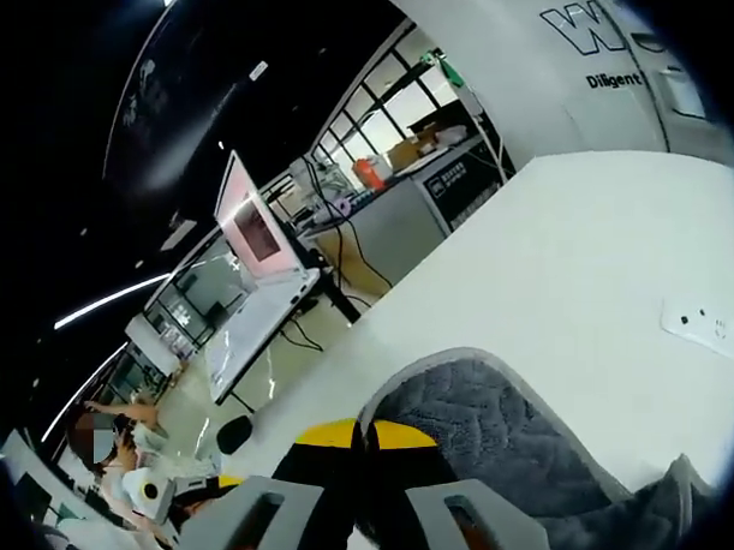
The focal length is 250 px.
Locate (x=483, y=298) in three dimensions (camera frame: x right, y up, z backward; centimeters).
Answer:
(16.5, -3.1, -33.1)

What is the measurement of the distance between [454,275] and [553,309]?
0.684 ft

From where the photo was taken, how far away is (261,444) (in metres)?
0.328

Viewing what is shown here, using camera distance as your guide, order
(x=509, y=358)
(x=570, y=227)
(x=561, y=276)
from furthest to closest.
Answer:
1. (x=570, y=227)
2. (x=561, y=276)
3. (x=509, y=358)

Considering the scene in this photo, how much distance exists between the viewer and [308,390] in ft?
1.299

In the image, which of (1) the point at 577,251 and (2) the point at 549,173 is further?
(2) the point at 549,173

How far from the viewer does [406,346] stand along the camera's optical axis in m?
0.348

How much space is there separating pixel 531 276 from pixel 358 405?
0.295 metres

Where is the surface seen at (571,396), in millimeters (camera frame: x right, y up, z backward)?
(174, -97, -142)

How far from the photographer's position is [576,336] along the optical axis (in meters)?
0.183

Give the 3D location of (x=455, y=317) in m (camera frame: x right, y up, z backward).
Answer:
(0.124, -0.058, -0.335)

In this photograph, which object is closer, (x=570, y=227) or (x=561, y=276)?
(x=561, y=276)

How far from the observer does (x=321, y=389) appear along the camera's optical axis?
14.83 inches

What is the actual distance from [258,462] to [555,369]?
16.59 inches

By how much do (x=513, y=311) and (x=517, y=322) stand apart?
0.021 m

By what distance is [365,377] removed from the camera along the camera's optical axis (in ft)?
1.124

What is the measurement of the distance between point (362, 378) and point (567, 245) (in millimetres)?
373

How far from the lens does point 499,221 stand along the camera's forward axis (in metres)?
0.493

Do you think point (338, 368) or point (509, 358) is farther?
point (338, 368)

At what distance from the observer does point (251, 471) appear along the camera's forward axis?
27.8 centimetres

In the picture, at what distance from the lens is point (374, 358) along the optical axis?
37.1 centimetres

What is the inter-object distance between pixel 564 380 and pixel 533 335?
0.227ft

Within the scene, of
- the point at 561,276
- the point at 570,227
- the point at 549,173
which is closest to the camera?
the point at 561,276
